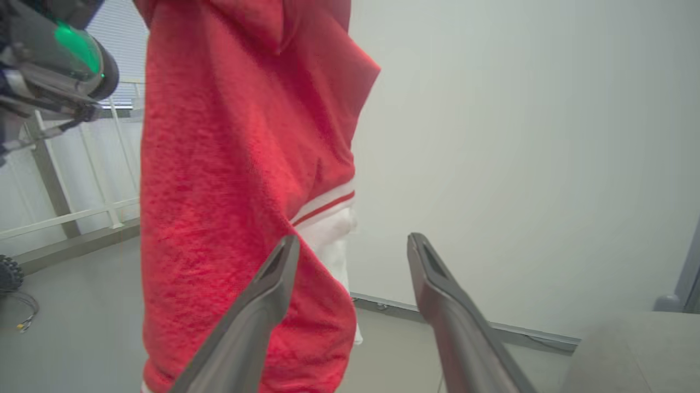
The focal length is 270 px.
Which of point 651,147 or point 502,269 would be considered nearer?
point 651,147

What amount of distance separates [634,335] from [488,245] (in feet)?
1.122

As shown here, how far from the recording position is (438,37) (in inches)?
23.44

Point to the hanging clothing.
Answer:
(230,164)

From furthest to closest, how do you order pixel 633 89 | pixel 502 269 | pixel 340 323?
pixel 502 269
pixel 633 89
pixel 340 323

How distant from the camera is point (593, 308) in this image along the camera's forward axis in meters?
0.623

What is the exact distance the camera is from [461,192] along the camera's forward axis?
678mm

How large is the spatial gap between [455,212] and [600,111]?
1.147 feet

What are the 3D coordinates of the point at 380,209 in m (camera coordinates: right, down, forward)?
(0.089, -0.028, 0.791)

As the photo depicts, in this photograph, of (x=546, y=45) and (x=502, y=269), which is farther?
(x=502, y=269)

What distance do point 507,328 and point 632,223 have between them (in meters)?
0.382

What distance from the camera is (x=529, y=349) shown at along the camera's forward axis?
0.718 m

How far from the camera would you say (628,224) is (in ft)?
1.792

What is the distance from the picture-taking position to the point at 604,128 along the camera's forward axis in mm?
520

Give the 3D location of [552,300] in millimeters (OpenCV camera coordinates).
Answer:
(505, 205, 659)

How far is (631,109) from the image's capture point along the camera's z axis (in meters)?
0.492

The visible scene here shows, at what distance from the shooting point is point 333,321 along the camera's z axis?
147mm

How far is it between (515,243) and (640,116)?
342mm
